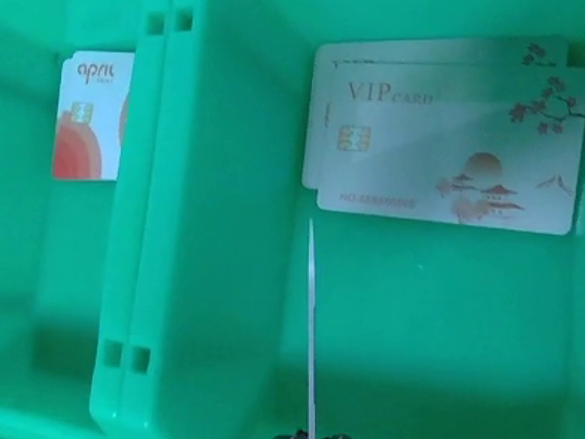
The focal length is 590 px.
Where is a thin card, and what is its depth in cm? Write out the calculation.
Position in the image: (94, 76)
Endpoints: (86, 179), (98, 52)
Apparent size = √((98 − 86)² + (179 − 52)²) = 128 px
Actual size ≈ 5.5 cm
Depth = focal length × actual size ÷ apparent size = 590 × 5.5 ÷ 128 = 25.4 cm
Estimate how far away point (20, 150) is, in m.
0.247
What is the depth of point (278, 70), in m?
0.193
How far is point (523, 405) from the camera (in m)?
0.189
